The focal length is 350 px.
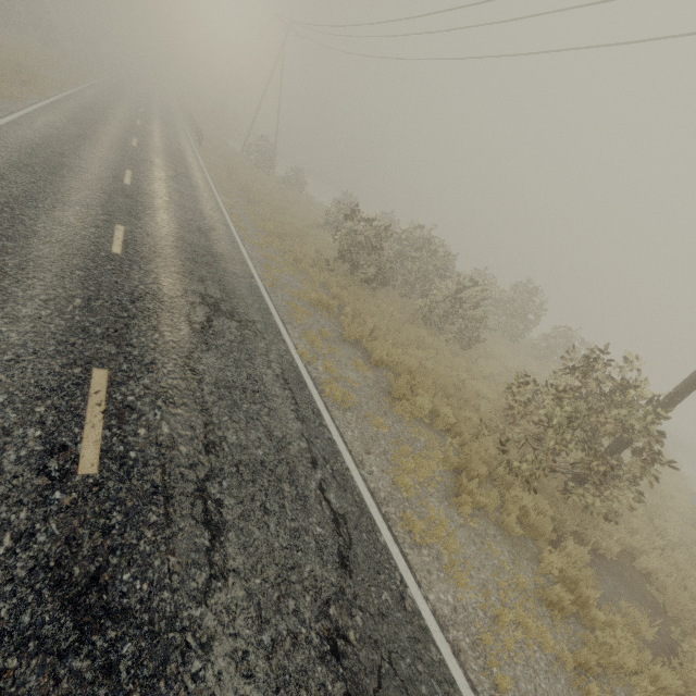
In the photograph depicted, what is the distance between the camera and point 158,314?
6.62 meters

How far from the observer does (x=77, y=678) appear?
254cm

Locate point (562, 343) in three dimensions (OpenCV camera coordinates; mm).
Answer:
(12209, -278, 19781)

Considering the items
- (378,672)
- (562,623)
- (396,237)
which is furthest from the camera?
(396,237)

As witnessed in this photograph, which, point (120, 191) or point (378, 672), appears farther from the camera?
point (120, 191)

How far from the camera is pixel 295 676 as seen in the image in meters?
3.15

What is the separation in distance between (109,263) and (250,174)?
22.8 m

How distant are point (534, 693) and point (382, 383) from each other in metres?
6.12

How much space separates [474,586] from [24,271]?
8800mm

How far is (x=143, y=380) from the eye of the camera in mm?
5129

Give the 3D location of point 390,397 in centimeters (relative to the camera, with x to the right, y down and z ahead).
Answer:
(109, 126, 884)

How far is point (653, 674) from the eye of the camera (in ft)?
17.0

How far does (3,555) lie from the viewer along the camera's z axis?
2.89 m

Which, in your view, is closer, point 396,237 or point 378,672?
point 378,672

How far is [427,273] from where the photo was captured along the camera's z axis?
680 inches

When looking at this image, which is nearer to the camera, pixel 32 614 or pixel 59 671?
pixel 59 671

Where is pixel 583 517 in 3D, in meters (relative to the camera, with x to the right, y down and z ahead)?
(5.36, 3.85, 7.93)

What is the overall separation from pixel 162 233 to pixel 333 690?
34.7ft

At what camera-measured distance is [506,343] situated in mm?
20109

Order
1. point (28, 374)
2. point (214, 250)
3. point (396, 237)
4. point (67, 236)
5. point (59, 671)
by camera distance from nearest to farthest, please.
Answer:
point (59, 671) → point (28, 374) → point (67, 236) → point (214, 250) → point (396, 237)

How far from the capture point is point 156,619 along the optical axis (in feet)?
9.88

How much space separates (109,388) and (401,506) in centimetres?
481
